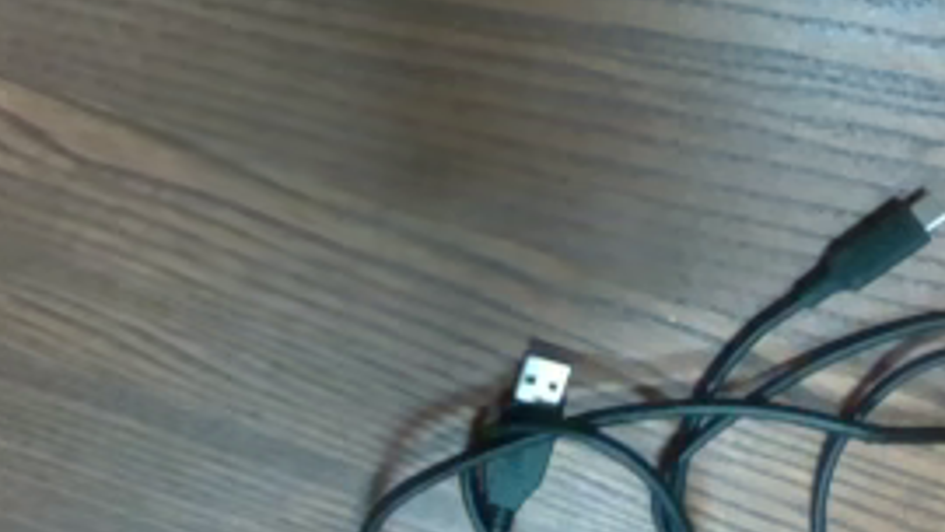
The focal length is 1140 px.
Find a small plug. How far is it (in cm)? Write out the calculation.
Location: (533, 407)
Opposite edges: (494, 513), (539, 355)
Size in pixels = sqrt((539 - 494)^2 + (513 - 355)^2) = 164 px
Actual size: about 4.3 cm
Depth = focal length * actual size / size in pixels = 1140 * 4.3 / 164 = 29.9 cm
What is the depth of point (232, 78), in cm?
28.0
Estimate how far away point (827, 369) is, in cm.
29.3
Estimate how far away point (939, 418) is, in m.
0.30
